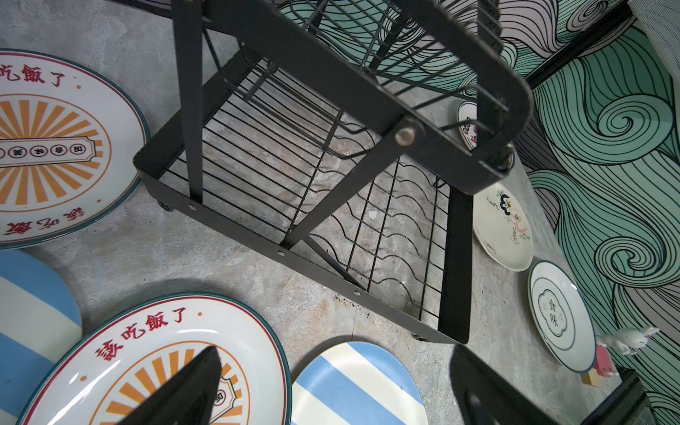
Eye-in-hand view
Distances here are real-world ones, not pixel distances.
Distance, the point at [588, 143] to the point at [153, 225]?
As the crow flies, the point at [588, 143] to the point at [153, 225] is 0.940m.
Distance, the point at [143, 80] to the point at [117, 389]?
As the crow flies, the point at [143, 80] to the point at [117, 389] is 0.330m.
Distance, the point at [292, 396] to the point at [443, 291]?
As the crow flies, the point at [292, 396] to the point at [443, 291] is 0.242m.
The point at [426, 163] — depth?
From the viewpoint of this photo, the point at [426, 163] is 0.107m away.
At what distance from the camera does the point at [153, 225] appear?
In this image, the depth of the point at [153, 225] is roughly 0.262m.
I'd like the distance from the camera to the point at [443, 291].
Seen from the camera, the point at [443, 291] lies at a depth of 0.355m.
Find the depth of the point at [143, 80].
Looking through the camera, the point at [143, 80] is about 0.311m away.
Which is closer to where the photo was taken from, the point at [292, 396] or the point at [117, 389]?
Of the point at [292, 396] and the point at [117, 389], the camera is closer to the point at [117, 389].
